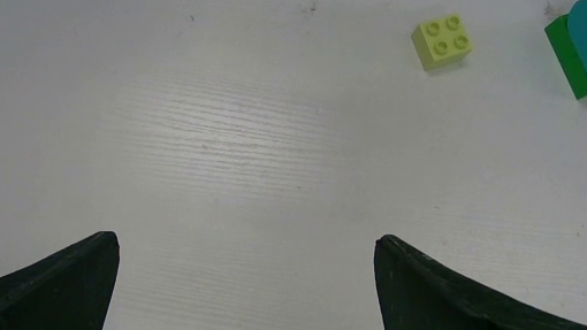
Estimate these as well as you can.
**If the robot grabbed at the view's centre and missed the green lego @ (581, 82), on which side of the green lego @ (581, 82) did that attempt land, right or left?**
Left.

**Would a small move of the gripper to the camera's left take it farther from the green lego @ (581, 82)?**
Yes.

